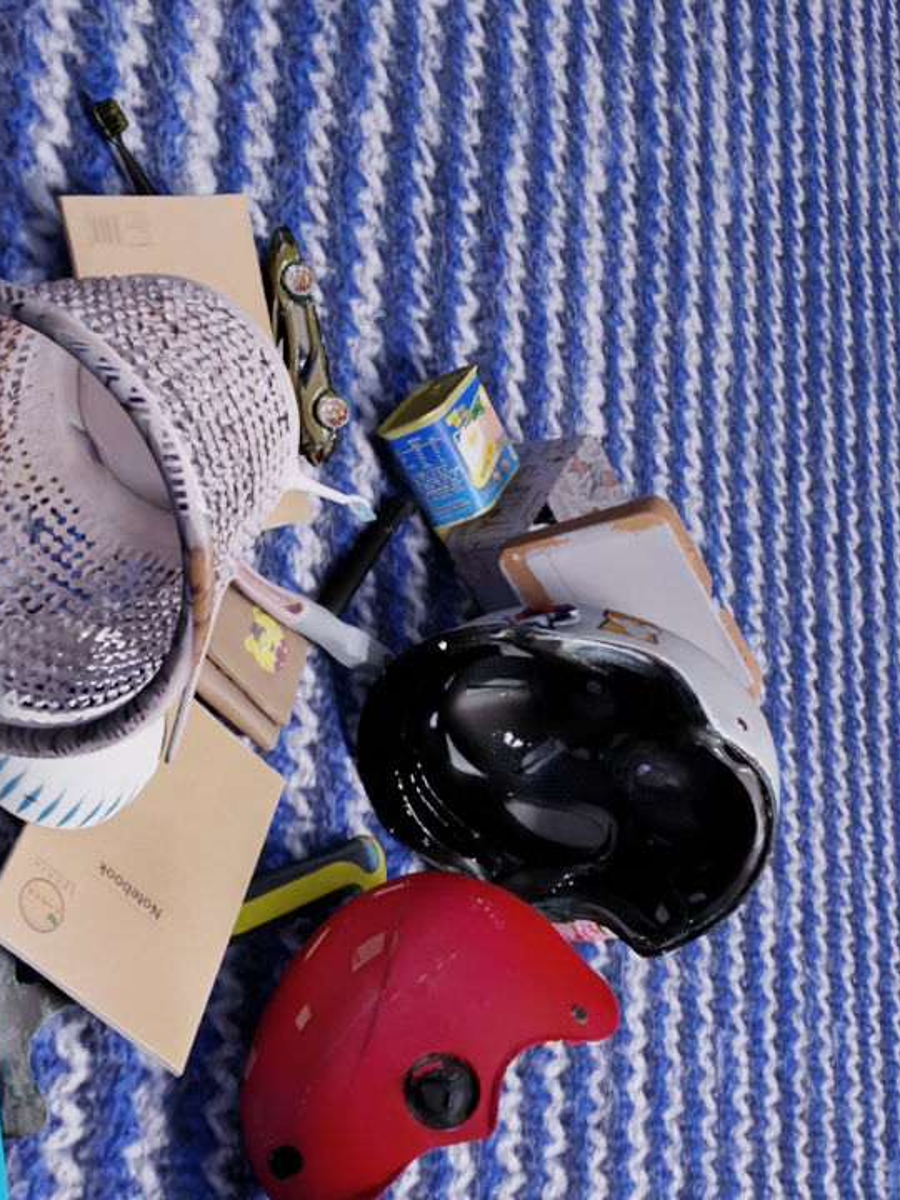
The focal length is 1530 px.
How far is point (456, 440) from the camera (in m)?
1.07
